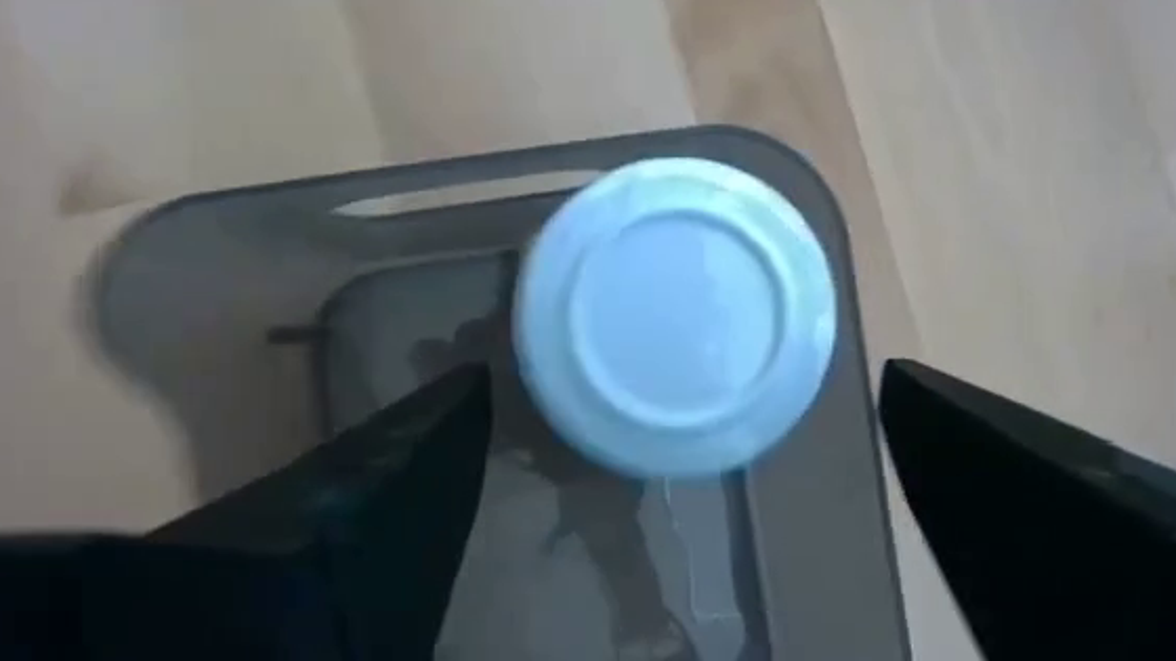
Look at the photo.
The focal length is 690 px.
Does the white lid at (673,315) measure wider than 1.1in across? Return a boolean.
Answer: True
